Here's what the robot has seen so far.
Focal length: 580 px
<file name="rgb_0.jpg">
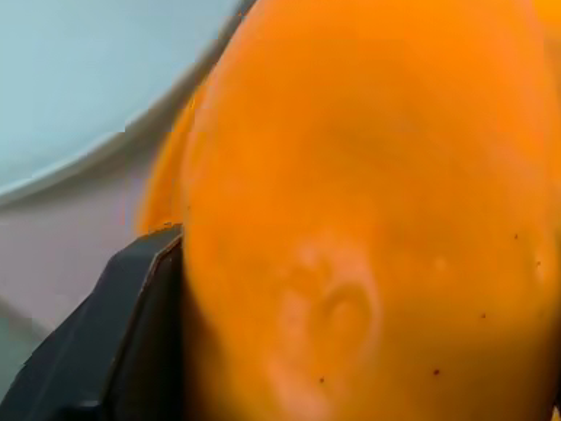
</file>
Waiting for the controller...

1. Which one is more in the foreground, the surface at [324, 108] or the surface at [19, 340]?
surface at [324, 108]
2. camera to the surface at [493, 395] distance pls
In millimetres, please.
66
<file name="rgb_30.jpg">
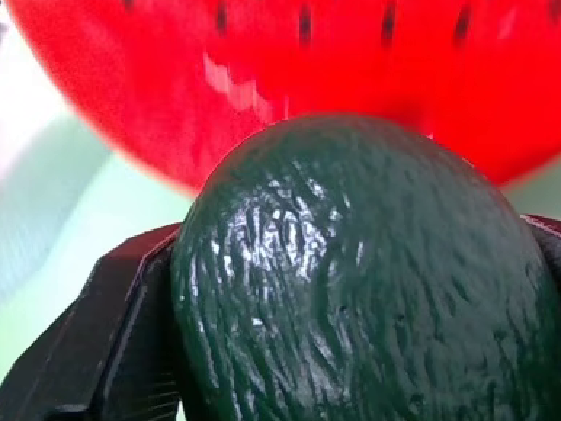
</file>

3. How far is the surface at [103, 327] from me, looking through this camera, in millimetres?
66
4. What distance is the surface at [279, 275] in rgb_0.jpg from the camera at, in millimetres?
68
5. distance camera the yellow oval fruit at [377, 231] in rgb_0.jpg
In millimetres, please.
66
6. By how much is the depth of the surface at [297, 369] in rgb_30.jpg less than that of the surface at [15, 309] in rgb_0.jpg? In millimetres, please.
102
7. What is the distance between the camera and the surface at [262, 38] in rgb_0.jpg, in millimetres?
78
